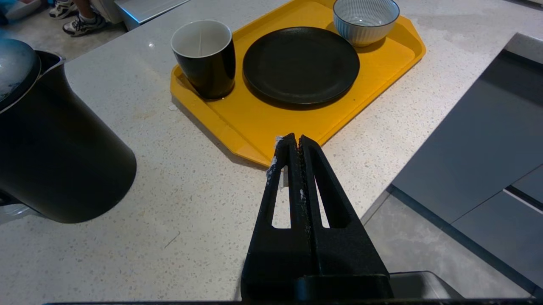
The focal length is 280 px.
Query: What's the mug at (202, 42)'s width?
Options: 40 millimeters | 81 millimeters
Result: 81 millimeters
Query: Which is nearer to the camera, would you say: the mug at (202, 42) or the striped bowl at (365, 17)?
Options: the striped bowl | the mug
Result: the mug
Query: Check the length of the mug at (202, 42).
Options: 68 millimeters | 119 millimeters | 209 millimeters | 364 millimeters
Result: 119 millimeters
